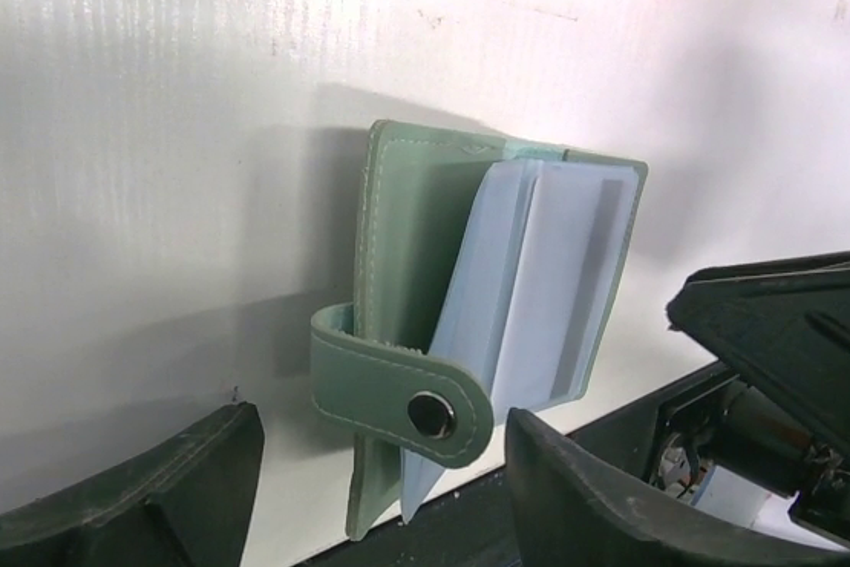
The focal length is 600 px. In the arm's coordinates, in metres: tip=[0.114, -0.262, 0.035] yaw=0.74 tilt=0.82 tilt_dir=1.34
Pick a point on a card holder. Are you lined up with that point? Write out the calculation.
Card holder: at (400, 397)
Spot straight below the gripper: (319, 374)
Error right in the picture ≈ -0.012 m (measured parallel to the ground, though from here the point appears right of the landing spot)
Error up in the picture ≈ 0.019 m (measured parallel to the ground, though from here the point appears below the landing spot)
Picture right, in the arm's axes = (cos(yaw), sin(yaw)) = (cos(0.74), sin(0.74)) = (0.738, 0.674)
Picture up, in the arm's axes = (-sin(yaw), cos(yaw)) = (-0.674, 0.738)
Move = error right * picture right + error up * picture up = -0.012 * (0.738, 0.674) + 0.019 * (-0.674, 0.738) = (-0.022, 0.006) m
Target = tip + move = (0.114, -0.262) + (-0.022, 0.006) = (0.092, -0.256) m
Distance to move = sqrt((-0.022)^2 + 0.006^2) = 0.023 m
Lined up (within 0.02 m)? 0.023 >= 0.02, so no
